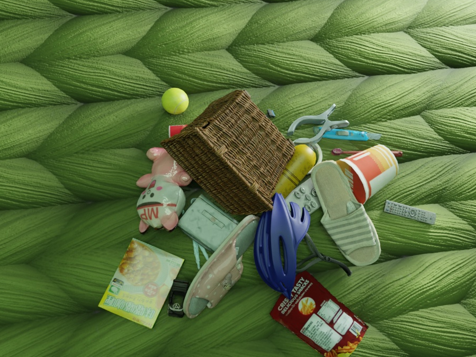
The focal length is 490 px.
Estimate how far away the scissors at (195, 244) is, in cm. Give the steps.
Opposite edges: (192, 198), (205, 260)
Actual size across the view ≈ 15.1 cm
Apparent size = √((205 − 192)² + (260 − 198)²) = 63 px
Distance = focal length × actual size ÷ apparent size = 490 × 15.1 ÷ 63 = 117.4 cm
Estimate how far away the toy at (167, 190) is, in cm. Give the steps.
Opposite edges: (165, 149), (141, 233)
Actual size across the view ≈ 20.4 cm
Apparent size = √((165 − 141)² + (233 − 149)²) = 87 px
Distance = focal length × actual size ÷ apparent size = 490 × 20.4 ÷ 87 = 114.9 cm
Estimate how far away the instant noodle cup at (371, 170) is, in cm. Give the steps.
Opposite edges: (348, 183), (396, 158)
Actual size across the view ≈ 13.3 cm
Apparent size = √((396 − 348)² + (183 − 158)²) = 54 px
Distance = focal length × actual size ÷ apparent size = 490 × 13.3 ÷ 54 = 120.7 cm
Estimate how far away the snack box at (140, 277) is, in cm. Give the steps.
Opposite edges: (157, 247), (125, 318)
Actual size across the view ≈ 17.8 cm
Apparent size = √((157 − 125)² + (318 − 247)²) = 78 px
Distance = focal length × actual size ÷ apparent size = 490 × 17.8 ÷ 78 = 111.8 cm
